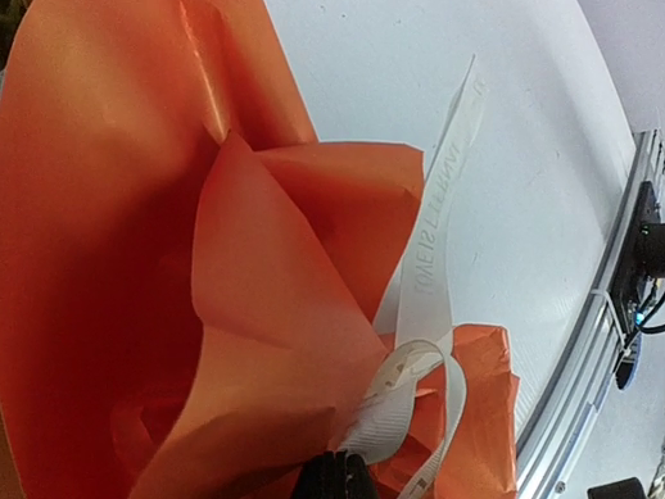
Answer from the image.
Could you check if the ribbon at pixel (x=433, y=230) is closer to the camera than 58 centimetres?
yes
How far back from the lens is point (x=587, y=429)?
about 34.2 centimetres
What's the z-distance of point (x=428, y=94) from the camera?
about 24.4 centimetres
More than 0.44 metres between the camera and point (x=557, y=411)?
no
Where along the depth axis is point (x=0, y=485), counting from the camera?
about 11.7 centimetres
